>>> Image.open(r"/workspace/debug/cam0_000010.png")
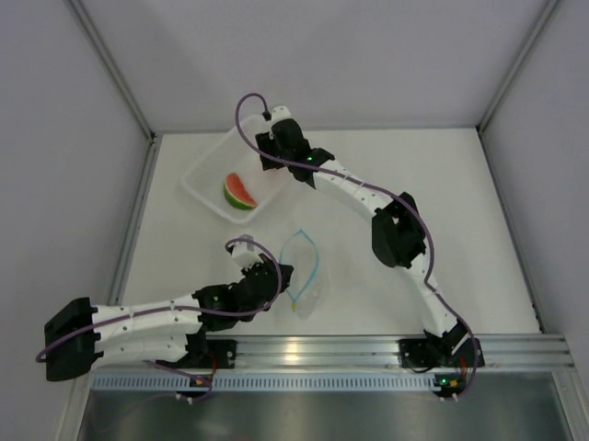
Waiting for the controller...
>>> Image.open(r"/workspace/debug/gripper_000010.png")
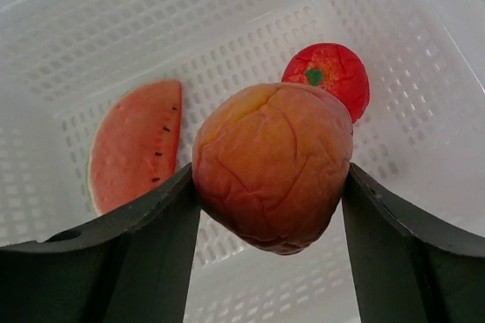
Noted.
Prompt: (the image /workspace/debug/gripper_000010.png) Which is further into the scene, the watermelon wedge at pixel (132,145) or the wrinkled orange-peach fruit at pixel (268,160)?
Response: the watermelon wedge

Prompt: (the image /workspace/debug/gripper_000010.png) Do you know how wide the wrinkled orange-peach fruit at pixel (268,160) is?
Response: roughly 5.4 cm

